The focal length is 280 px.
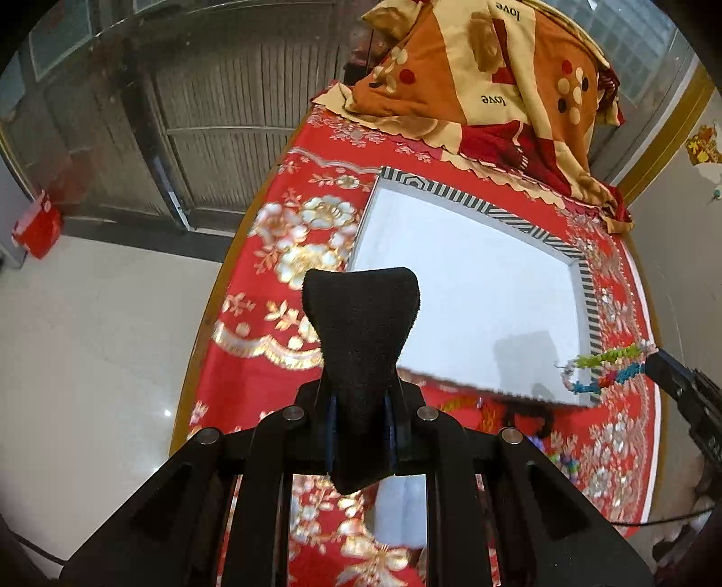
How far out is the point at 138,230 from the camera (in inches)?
45.25

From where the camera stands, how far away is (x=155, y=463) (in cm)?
73.5

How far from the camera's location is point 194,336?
39.34 inches

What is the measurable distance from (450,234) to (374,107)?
0.913 feet

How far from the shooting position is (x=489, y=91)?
1.264 ft

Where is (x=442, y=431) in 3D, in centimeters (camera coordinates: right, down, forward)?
(2.4, 3.8, 6.9)

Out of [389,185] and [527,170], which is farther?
[527,170]

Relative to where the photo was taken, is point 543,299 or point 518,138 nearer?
point 543,299

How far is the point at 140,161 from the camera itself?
0.728 metres

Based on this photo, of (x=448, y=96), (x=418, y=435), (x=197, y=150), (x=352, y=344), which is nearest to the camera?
(x=418, y=435)

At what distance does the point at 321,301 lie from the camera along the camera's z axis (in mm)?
105

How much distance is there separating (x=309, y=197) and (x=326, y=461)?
301mm

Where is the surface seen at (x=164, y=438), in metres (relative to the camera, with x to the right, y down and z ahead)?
(-0.760, 0.564, 0.796)

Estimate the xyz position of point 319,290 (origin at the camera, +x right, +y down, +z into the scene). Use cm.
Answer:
(-1.5, -0.2, 10.8)

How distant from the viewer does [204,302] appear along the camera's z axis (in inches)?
41.97

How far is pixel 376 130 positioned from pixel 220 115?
60.5 centimetres

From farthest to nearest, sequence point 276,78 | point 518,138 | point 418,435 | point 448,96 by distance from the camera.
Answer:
point 276,78
point 518,138
point 448,96
point 418,435

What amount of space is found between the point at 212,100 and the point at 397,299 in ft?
2.956

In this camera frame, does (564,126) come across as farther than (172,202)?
No

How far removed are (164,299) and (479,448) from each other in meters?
1.327

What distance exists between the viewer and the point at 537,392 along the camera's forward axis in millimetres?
248

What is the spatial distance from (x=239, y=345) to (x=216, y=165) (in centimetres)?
93.2

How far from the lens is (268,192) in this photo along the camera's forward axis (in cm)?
29.5
